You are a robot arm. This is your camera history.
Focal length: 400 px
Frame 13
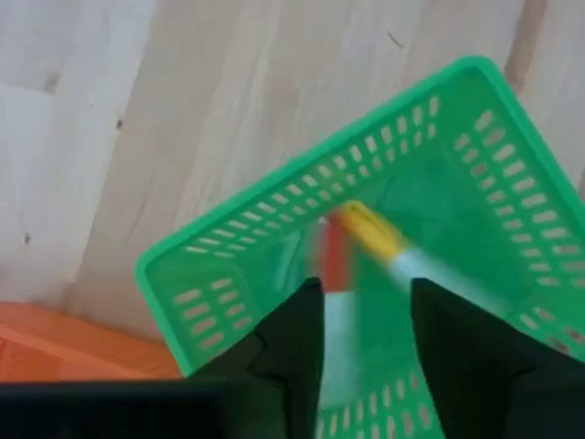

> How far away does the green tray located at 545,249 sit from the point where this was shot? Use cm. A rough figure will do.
15 cm
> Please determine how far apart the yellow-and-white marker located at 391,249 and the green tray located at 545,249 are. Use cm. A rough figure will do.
6 cm
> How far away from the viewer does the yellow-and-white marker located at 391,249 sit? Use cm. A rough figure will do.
18 cm
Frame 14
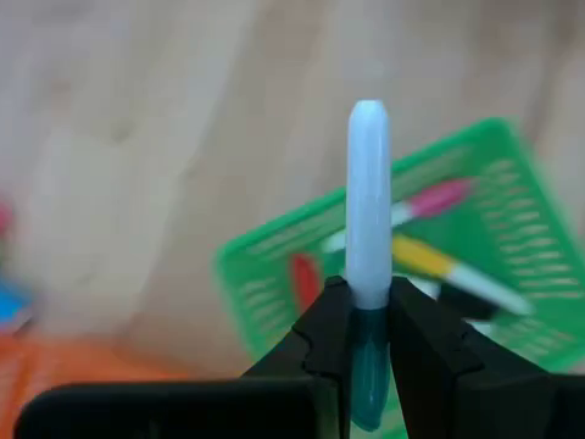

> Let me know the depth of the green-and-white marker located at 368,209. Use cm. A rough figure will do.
10 cm
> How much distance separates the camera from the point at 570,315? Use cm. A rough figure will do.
17 cm
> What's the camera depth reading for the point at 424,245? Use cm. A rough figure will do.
21 cm
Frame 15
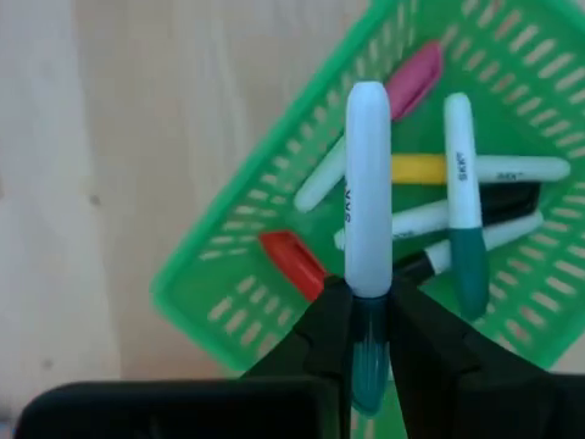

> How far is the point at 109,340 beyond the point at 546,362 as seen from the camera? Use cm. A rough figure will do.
8 cm
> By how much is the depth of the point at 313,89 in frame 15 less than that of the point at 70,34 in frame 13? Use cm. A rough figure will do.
12 cm
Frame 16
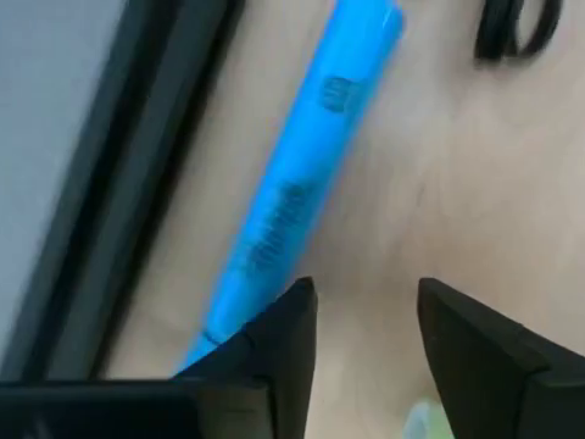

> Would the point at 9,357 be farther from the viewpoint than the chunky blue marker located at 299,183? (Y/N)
Y
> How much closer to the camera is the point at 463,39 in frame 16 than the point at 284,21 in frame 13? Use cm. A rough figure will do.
11 cm
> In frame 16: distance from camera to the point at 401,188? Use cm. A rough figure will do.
10 cm
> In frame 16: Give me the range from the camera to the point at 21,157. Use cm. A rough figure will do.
11 cm
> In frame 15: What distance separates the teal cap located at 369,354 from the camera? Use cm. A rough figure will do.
9 cm
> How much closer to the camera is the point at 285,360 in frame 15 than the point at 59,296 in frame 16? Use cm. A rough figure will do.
5 cm
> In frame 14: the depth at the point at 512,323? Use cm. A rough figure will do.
20 cm
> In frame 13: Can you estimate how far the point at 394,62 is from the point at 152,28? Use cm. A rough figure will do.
14 cm
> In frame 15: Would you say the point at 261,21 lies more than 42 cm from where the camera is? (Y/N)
N
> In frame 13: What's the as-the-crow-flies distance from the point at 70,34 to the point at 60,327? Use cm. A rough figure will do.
17 cm
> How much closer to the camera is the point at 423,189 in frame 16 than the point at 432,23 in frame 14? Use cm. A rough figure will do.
14 cm
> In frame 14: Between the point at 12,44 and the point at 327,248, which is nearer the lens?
The point at 327,248
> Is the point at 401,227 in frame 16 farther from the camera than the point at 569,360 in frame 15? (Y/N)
N
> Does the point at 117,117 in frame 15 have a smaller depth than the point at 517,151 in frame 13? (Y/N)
N
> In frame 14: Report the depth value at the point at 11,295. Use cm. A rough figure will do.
24 cm
